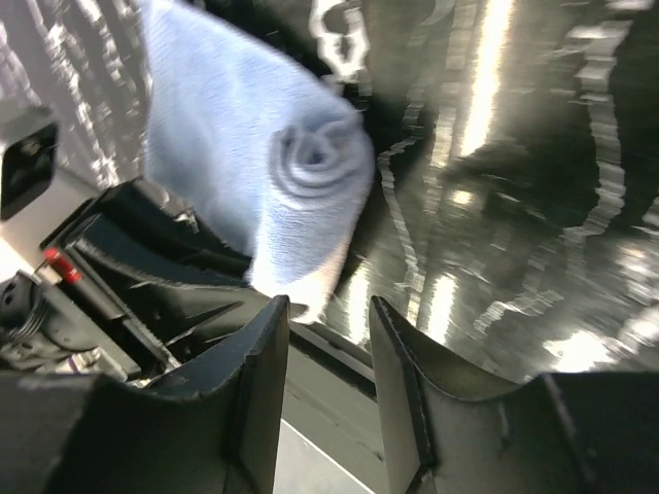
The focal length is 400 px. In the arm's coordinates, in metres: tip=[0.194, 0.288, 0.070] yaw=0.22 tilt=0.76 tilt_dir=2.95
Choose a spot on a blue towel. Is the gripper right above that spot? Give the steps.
Blue towel: pixel (269, 153)
Spot straight below the gripper: (414, 238)
Offset right in the picture ≈ -0.057 m
Offset up in the picture ≈ 0.036 m
Picture right, in the arm's axes = (cos(yaw), sin(yaw)) = (cos(0.22), sin(0.22)) = (0.976, 0.218)
Picture up, in the arm's axes = (-sin(yaw), cos(yaw)) = (-0.218, 0.976)
Move = offset right × picture right + offset up × picture up = -0.057 × (0.976, 0.218) + 0.036 × (-0.218, 0.976) = (-0.063, 0.023) m
Target = tip + move = (0.194, 0.288) + (-0.063, 0.023) = (0.131, 0.311) m
Distance to move = √((-0.063)² + 0.023²) = 0.067 m
Lined up (within 0.02 m)? 0.067 ≥ 0.02, so no
